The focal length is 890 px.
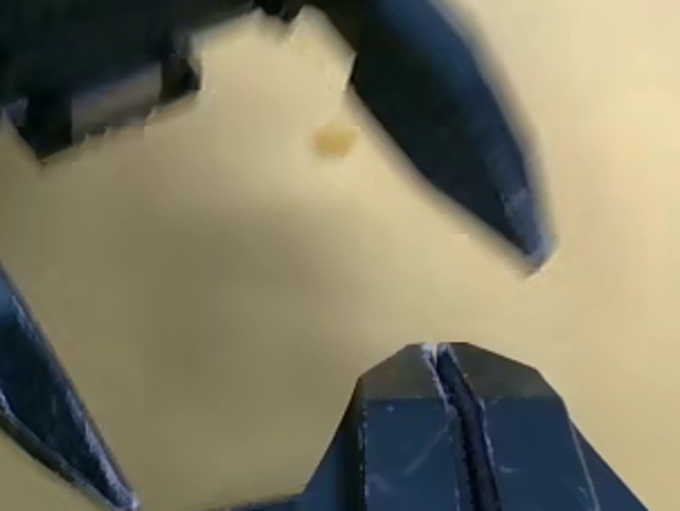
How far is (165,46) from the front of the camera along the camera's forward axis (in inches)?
6.57

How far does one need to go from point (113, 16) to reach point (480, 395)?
0.346ft

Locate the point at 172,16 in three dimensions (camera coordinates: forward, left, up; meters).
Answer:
(0.161, 0.030, 0.043)

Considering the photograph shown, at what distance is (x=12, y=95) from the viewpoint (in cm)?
15.7

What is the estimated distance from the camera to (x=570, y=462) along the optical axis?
2.75 inches

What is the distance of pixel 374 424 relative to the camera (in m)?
0.073

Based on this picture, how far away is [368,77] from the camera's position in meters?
0.167

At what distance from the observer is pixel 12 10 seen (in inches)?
5.52

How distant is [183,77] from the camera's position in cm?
17.7

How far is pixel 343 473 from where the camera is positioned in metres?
0.071

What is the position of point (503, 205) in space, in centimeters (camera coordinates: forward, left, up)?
(14.9, -2.8, 0.8)

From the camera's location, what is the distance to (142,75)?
0.170 metres

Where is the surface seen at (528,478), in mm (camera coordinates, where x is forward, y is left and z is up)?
(68, -15, -18)
